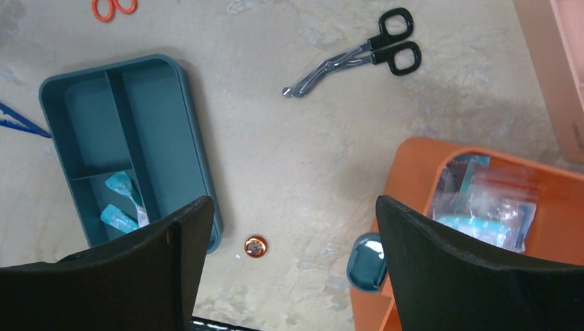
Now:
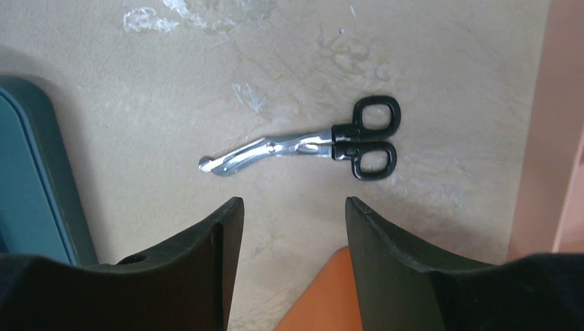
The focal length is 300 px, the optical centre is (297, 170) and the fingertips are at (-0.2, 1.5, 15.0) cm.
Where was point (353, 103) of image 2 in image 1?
[377, 21]
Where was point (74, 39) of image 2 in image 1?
[201, 29]
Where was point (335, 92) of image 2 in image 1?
[363, 17]
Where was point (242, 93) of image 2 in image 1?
[303, 35]
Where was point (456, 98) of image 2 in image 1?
out of view
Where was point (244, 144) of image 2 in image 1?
[309, 71]
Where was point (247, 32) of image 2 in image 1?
out of view
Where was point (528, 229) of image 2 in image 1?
[556, 89]
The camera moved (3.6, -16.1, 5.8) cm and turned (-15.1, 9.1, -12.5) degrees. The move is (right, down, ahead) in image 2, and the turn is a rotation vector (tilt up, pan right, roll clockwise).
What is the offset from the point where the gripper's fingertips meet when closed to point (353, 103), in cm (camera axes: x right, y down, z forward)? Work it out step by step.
Match in image 1: (377, 21)
Lens distortion: small
Corrected for the turn = (377, 21) rotated by (15.1, -9.1, 12.5) degrees = (381, -65)
Shift in y = -65 - 103 = -168 px
Pixels from centre = -65 - 170 = -235 px
Depth = (focal length * move down - pixels from centre * move ahead) / shift = (300 * (-16.1) - (-235) * 5.8) / (-168) = (-4830 - (-1363)) / (-168) = -3467 / (-168) = 20.6 cm
Right of the camera = (x - centre x) * depth / focal length = (353 - 297) * 20.6 / 300 = 3.8 cm
Down from the camera = (y - centre y) * depth / focal length = (103 - 170) * 20.6 / 300 = -4.6 cm
From the fingertips = (right, down, depth) - fingertips = (3.8, -4.6, 20.6) - (-0.2, 1.5, 15.0) = (4.0, -6.1, 5.6) cm
Between the fingers? no
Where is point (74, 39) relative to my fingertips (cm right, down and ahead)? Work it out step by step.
Match in image 1: (201, 29)
Lens distortion: small
Corrected for the turn = (201, 29) rotated by (15.1, -9.1, 12.5) degrees = (172, -129)
Shift in y = -129 - 39 = -168 px
Pixels from centre = -129 - 170 = -299 px
Depth = (focal length * move down - pixels from centre * move ahead) / shift = (300 * (-16.1) - (-299) * 5.8) / (-168) = (-4830 - (-1734.2)) / (-168) = -3095.8 / (-168) = 18.4 cm
Right of the camera ~ -13.9 cm
Down from the camera ~ -8.2 cm
From the fingertips = (right, down, depth) - fingertips = (-13.9, -8.2, 18.4) - (-0.2, 1.5, 15.0) = (-13.7, -9.7, 3.4) cm
Between the fingers? no
